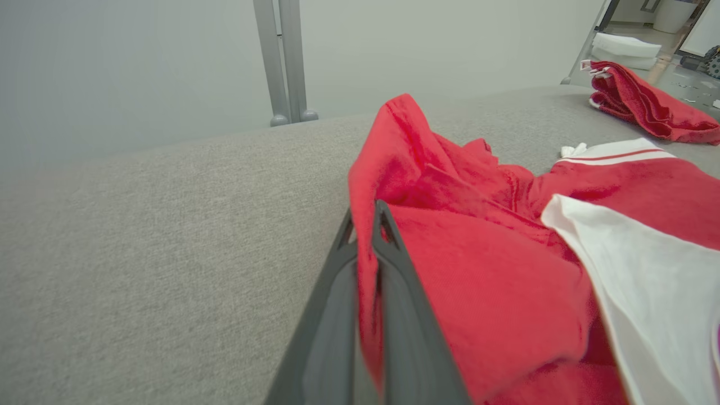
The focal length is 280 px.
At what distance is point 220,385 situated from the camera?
122 millimetres

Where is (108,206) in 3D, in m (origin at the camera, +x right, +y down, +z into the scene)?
(-0.192, 0.009, 0.203)

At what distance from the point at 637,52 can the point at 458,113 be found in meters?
2.74

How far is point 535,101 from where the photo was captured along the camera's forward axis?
412mm

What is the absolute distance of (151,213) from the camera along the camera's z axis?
197mm

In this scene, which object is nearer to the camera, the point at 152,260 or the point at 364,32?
the point at 152,260

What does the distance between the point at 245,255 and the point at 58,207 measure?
0.17m

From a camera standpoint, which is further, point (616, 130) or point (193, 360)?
point (616, 130)

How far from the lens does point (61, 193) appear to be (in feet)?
0.70

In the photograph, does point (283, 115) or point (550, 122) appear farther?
point (283, 115)

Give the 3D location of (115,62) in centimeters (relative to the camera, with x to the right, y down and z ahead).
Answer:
(-39.9, -21.6, 42.9)

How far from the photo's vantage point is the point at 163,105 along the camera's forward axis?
0.50 m

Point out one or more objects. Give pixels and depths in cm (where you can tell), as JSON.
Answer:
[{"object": "grey post", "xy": [284, 57], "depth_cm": 53.8}, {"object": "red cloth", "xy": [478, 270]}]

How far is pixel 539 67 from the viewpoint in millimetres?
857

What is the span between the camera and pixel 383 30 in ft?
1.91

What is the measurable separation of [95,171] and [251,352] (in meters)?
0.24

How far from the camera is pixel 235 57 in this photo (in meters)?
0.50

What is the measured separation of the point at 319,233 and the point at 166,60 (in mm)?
481
